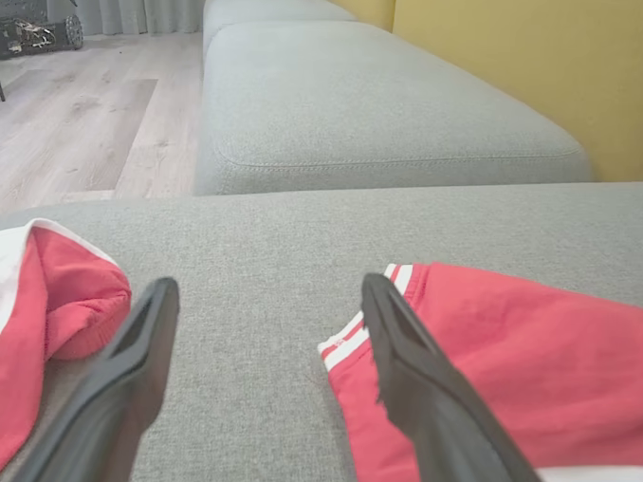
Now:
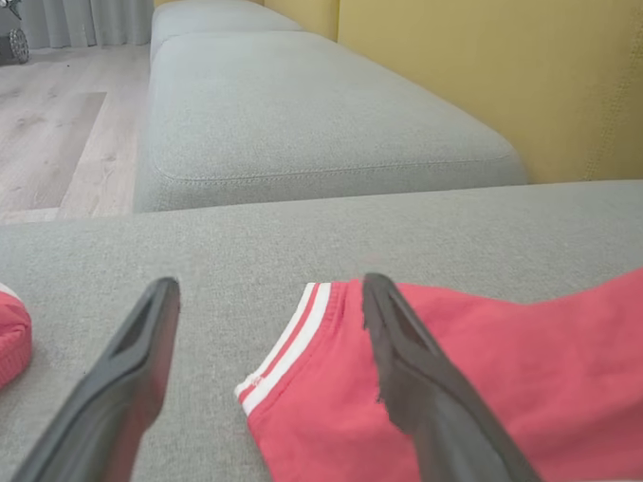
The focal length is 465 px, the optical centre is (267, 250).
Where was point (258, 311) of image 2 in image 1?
[338, 291]
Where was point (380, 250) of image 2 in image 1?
[454, 239]
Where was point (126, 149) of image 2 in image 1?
[177, 135]
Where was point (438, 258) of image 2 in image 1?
[513, 249]
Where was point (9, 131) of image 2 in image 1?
[65, 115]
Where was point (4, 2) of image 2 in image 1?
out of view
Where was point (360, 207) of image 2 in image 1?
[429, 197]
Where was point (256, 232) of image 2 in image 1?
[328, 217]
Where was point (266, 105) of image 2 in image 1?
[328, 95]
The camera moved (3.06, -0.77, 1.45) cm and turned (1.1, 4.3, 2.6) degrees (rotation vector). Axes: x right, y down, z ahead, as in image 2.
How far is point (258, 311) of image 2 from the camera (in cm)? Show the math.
Match in image 1: (338, 291)
Lens distortion: small
Corrected for the turn = (338, 291) rotated by (-1.1, -4.3, -2.6) degrees = (305, 297)
Parallax in x = 305 − 258 = 47 px
Pixels from centre = 305 − 267 = 38 px
Depth = (focal length × move right − pixels from centre × move ahead) / parallax = (465 × 3.06 − 38 × 1.45) / 47 = (1422.9 − 55.1) / 47 = 1367.8 / 47 = 29.1 cm
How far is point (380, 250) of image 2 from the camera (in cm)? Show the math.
Match in image 1: (454, 239)
Lens distortion: small
Corrected for the turn = (454, 239) rotated by (-1.1, -4.3, -2.6) degrees = (414, 241)
Parallax in x = 414 − 380 = 34 px
Pixels from centre = 414 − 267 = 147 px
Depth = (focal length × move right − pixels from centre × move ahead) / parallax = (465 × 3.06 − 147 × 1.45) / 34 = (1422.9 − 213.15) / 34 = 1209.75 / 34 = 35.6 cm
